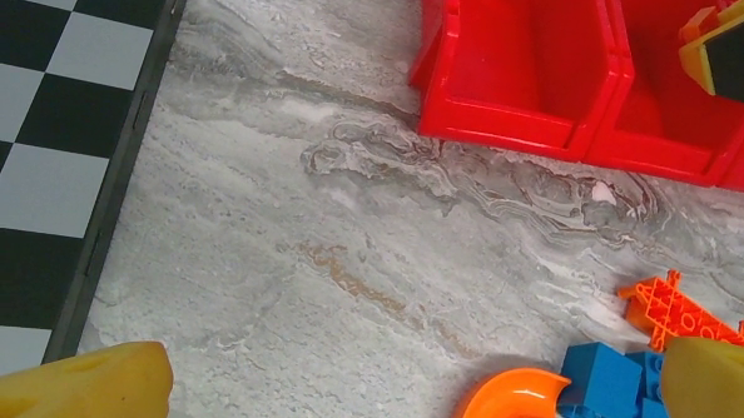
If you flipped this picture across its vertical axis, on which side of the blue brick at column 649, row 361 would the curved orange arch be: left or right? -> right
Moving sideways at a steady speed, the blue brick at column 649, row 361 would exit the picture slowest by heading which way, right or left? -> left
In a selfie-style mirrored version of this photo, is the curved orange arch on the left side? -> yes
